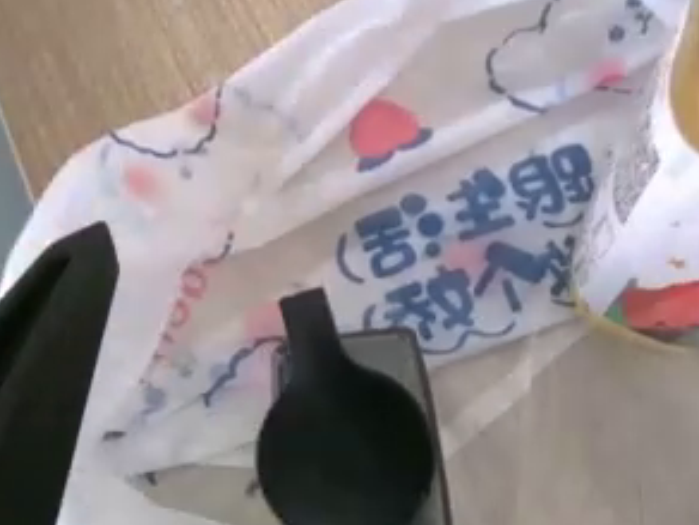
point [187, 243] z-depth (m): 0.27
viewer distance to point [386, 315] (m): 0.28
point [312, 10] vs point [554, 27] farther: point [312, 10]
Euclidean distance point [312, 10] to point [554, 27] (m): 0.11
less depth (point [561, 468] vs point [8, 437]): point [8, 437]
